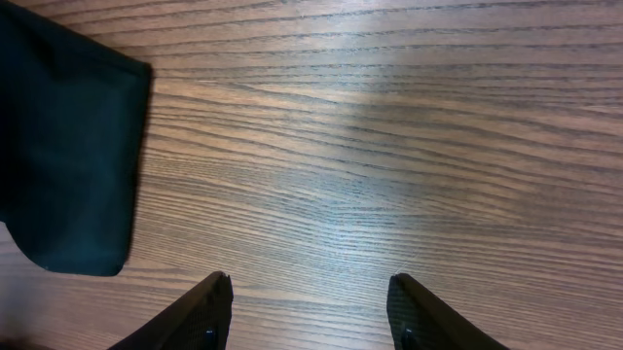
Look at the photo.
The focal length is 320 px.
Q: To get the tool pointing straight at the dark fabric near (74, 87), which way do I go and by how much, in cm? No need to be exact.
A: left by 17 centimeters, then up by 4 centimeters
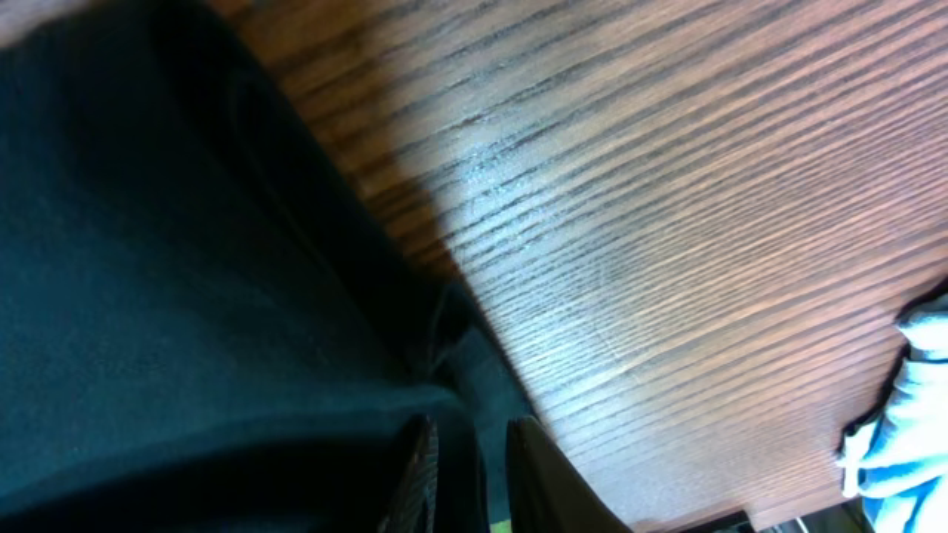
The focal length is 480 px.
Q: To get the tool pointing straight at the dark fabric near (225, 345), which way do I go and by how much, in cm? No need to be exact.
A: left by 6 centimeters, then up by 1 centimeter
